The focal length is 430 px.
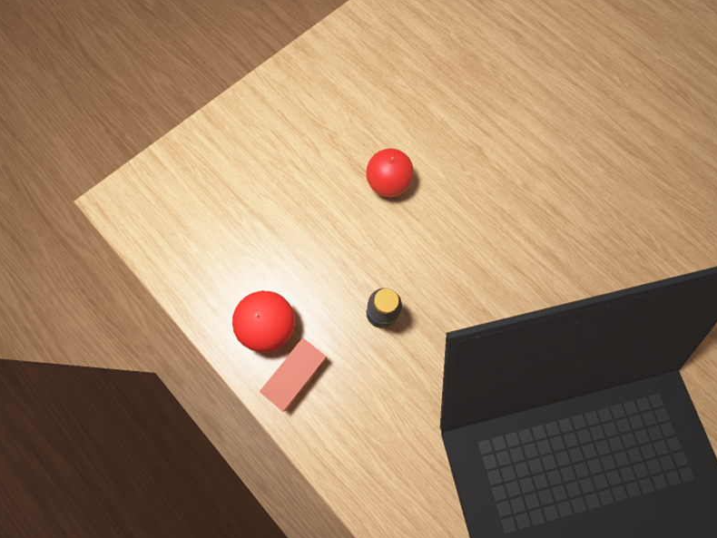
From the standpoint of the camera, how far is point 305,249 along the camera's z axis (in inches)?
25.64

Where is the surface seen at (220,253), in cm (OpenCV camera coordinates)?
(-20.8, -2.3, 64.7)

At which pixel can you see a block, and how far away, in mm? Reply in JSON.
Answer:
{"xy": [293, 375], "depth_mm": 569}

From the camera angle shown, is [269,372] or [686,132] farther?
[686,132]

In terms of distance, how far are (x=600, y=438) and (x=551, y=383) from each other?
121 mm

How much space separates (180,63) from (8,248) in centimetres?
101.0

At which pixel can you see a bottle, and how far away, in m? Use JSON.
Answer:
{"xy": [383, 308], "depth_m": 0.535}

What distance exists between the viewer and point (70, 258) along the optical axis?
1.611 m

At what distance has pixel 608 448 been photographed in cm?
56.9

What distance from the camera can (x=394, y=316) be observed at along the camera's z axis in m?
0.556

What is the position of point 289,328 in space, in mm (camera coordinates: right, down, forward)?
(-92, 79, 564)

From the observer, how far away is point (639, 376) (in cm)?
58.3

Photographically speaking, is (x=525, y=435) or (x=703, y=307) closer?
(x=703, y=307)

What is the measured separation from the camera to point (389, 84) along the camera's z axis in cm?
73.6

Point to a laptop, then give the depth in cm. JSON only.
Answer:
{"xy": [585, 419], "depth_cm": 57.9}

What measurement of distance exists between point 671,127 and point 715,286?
39.1 cm

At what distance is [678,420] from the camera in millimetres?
581

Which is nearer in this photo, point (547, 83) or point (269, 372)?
point (269, 372)

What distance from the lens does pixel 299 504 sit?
4.579 feet

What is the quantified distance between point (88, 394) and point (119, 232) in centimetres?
57.3
